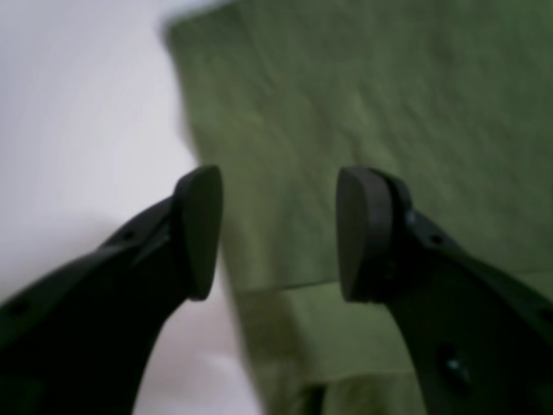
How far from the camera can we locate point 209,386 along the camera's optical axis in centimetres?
17.3

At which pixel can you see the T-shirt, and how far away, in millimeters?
[428, 116], 176 millimeters

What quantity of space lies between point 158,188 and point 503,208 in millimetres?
201

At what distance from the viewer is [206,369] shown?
6.90 inches

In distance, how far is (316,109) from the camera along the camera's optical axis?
19.2 cm

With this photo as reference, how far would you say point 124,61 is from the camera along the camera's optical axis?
9.58 inches

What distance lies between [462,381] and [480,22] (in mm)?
203

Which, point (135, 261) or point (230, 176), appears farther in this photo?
point (230, 176)

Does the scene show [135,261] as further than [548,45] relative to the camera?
No

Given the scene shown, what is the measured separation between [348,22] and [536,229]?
16.3cm

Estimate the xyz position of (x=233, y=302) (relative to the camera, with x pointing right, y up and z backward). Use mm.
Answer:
(-25, -55, -180)

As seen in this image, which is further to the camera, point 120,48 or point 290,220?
point 120,48

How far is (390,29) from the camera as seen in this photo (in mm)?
193

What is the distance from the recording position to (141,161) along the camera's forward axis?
21.8 centimetres

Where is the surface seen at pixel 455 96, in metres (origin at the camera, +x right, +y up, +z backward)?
(0.102, 0.063, -0.175)

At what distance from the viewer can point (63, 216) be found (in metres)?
0.22

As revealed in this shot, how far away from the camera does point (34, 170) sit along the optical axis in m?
0.24

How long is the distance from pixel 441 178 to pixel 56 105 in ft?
0.93
